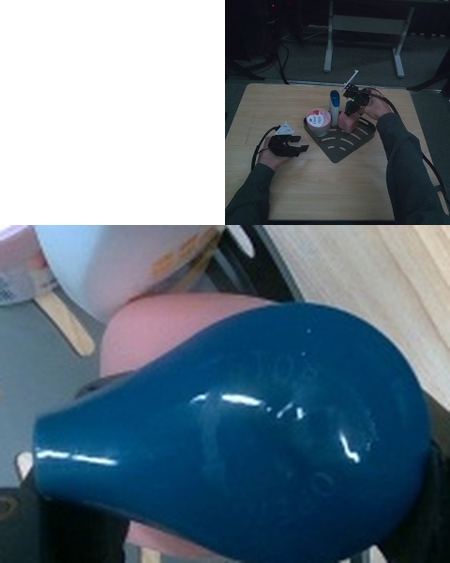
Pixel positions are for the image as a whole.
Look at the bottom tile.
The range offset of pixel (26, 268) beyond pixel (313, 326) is 8.5 centimeters.
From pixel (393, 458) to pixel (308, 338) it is 2.1 centimeters.
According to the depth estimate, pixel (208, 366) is 7.8 centimeters from the camera.
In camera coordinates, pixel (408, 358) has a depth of 23.0 centimeters.
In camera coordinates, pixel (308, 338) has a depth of 7.9 centimeters.
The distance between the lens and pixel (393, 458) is 7.8 centimeters.
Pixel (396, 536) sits 9.0 centimeters from the camera.
